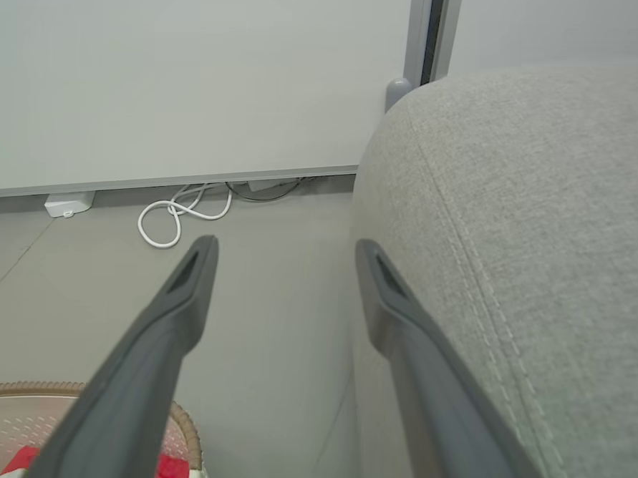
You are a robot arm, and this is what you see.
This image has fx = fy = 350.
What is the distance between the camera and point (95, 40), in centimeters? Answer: 51.5
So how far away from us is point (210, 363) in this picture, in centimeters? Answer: 49.1
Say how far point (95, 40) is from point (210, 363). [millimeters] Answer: 536
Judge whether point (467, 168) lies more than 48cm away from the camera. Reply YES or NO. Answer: NO
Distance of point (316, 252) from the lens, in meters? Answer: 0.644
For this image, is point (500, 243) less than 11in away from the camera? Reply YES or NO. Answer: YES
